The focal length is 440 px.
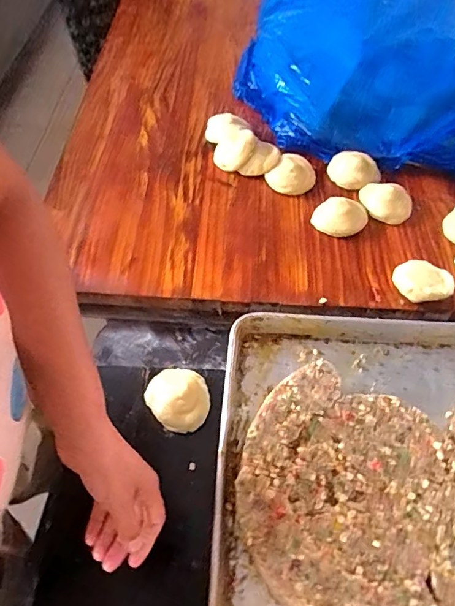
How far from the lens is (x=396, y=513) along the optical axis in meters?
0.44

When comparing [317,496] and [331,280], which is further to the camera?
[331,280]

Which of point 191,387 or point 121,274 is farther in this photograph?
point 121,274

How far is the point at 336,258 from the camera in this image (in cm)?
67.3

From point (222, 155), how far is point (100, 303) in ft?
1.13

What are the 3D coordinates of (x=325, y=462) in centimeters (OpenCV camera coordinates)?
(11.0, 17.9, 47.2)

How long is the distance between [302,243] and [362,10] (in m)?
0.50

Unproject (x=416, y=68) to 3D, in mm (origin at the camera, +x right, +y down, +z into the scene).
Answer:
(345, -426, 817)

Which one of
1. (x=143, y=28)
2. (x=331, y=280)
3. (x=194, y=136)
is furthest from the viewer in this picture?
(x=143, y=28)

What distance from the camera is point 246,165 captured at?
0.78 m

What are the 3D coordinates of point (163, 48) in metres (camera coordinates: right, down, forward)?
(-0.131, -0.528, 0.978)

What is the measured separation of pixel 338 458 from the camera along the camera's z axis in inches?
18.72

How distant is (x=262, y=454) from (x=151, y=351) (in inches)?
9.76

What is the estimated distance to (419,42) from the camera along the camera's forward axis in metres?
0.83

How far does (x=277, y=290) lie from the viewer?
0.64 meters

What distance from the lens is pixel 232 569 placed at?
0.46 meters

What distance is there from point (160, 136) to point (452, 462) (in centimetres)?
70.8

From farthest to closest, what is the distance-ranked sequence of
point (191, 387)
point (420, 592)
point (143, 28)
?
point (143, 28)
point (191, 387)
point (420, 592)

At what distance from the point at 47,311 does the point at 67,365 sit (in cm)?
4.7

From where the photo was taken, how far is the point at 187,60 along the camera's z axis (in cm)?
97.9

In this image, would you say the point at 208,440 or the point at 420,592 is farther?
the point at 208,440

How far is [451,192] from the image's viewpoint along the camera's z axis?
761mm

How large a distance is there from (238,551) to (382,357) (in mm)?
321
